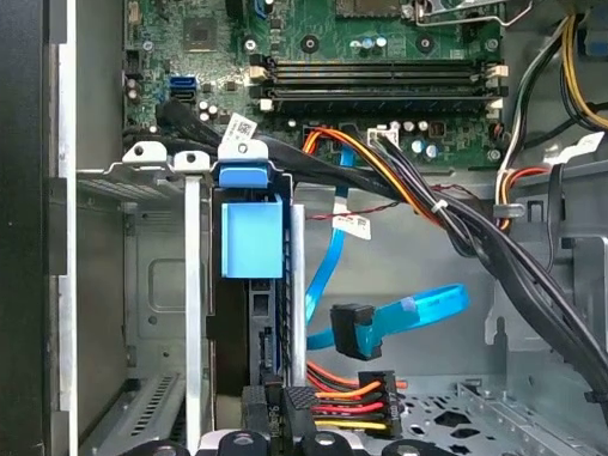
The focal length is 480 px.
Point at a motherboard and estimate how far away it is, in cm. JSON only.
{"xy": [289, 31], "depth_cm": 30.7}
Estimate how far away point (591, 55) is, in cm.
31.6
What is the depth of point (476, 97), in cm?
27.4
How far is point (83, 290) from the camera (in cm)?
22.7
